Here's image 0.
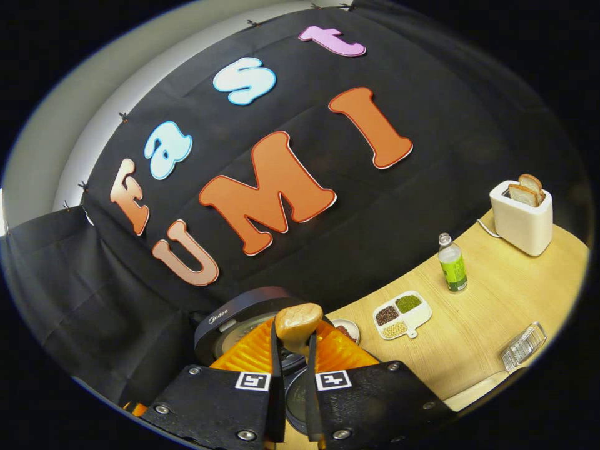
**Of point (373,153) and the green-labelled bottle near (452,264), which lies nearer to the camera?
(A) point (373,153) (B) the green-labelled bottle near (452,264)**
B

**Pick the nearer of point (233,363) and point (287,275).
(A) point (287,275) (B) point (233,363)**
B

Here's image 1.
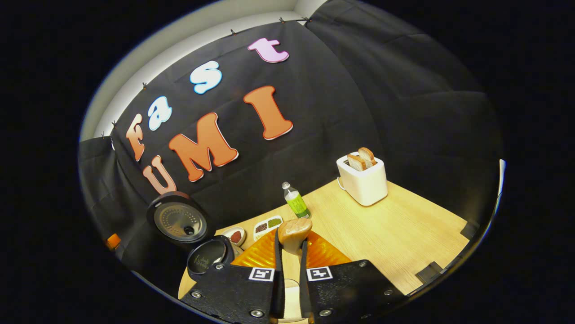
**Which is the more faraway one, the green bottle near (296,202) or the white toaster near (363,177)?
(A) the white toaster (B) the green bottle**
B

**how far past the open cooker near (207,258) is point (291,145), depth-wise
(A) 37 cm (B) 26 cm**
A

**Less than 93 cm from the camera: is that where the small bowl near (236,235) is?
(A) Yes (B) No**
A

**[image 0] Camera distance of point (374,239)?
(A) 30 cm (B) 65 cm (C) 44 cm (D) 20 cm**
B

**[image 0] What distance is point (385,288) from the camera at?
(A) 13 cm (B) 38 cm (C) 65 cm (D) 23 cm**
C

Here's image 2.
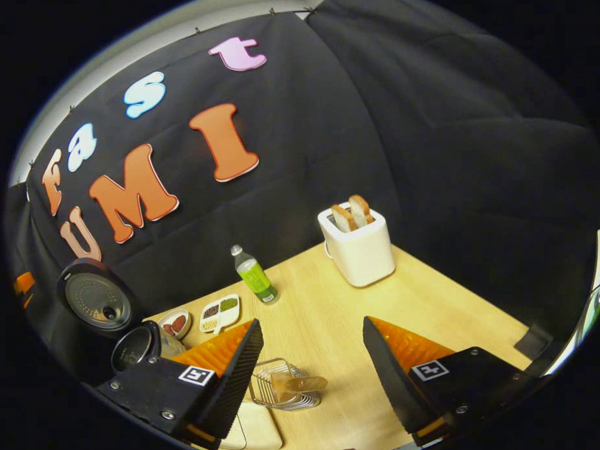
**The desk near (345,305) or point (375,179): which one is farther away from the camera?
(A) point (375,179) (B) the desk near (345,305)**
A

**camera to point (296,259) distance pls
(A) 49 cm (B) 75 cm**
B

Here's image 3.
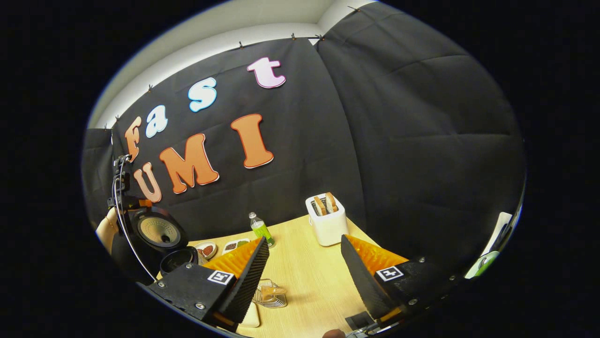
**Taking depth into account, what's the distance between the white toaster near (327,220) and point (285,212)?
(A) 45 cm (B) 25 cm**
A

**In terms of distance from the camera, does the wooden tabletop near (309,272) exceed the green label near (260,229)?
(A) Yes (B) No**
B

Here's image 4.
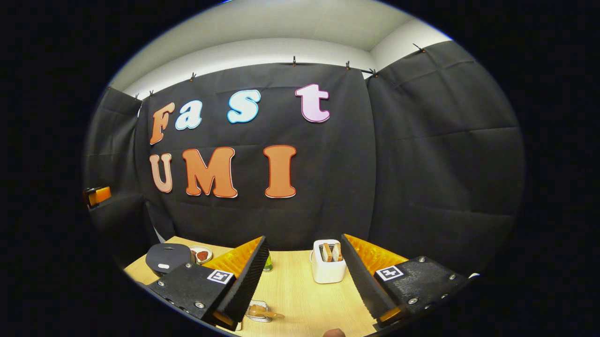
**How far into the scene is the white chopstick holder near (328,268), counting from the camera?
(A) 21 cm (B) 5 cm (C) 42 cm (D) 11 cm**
C

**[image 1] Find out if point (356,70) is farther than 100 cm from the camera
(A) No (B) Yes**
A

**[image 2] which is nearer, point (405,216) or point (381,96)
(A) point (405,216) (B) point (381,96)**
B

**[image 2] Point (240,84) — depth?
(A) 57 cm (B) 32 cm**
A

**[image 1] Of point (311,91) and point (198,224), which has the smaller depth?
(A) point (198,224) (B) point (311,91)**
A

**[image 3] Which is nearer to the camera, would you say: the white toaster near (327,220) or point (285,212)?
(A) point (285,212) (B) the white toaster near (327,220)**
B

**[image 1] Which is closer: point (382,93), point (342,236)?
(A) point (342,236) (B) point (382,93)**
A

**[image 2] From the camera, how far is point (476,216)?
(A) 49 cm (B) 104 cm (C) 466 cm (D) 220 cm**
A

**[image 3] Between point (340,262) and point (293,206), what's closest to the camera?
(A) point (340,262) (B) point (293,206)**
A

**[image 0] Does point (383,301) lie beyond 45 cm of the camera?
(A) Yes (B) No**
A

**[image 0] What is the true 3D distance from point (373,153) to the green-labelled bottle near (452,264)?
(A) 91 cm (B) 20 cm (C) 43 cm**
C

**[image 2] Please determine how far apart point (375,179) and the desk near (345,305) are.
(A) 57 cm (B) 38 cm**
A

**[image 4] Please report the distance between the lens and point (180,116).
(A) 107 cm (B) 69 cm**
B

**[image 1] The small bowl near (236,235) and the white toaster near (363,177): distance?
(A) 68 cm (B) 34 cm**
A

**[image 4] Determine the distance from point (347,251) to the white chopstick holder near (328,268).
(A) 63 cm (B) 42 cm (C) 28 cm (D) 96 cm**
B

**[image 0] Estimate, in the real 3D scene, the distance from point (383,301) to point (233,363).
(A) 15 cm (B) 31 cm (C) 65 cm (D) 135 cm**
C

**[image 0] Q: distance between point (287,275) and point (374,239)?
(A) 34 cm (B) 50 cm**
A

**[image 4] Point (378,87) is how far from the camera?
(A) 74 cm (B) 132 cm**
A

